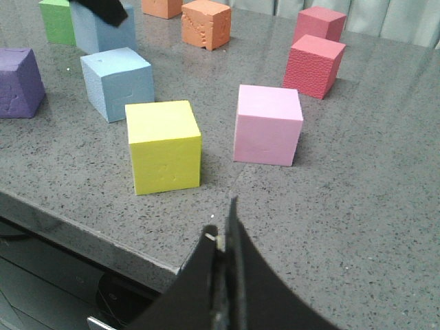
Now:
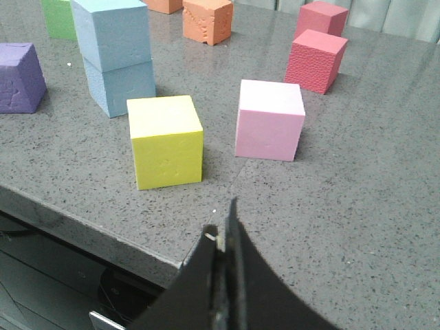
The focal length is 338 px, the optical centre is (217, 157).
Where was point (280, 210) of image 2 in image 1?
[278, 215]
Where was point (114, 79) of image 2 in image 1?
[113, 84]
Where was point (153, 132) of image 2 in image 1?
[151, 137]
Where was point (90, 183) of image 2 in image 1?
[88, 188]
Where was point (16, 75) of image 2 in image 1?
[14, 80]
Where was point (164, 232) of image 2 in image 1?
[162, 237]
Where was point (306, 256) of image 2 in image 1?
[304, 262]
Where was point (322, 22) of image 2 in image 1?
[320, 27]
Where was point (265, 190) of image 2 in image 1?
[263, 195]
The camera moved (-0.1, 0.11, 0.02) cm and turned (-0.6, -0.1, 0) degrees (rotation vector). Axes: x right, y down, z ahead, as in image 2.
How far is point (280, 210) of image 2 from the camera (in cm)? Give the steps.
Match in image 1: (278, 215)
Lens distortion: small
Without the rotation = (278, 215) rotated by (0.6, 0.1, 0) degrees = (279, 211)
Shift in x = 279 − 280 = -1 px, too small to triangulate
Estimated depth ≈ 30.6 cm
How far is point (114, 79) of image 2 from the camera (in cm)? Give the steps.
Match in image 1: (113, 84)
Lens distortion: small
Without the rotation = (113, 84) rotated by (0.6, 0.1, 0) degrees = (113, 80)
Shift in x = 113 − 114 = -1 px, too small to triangulate
Estimated depth ≈ 37.2 cm
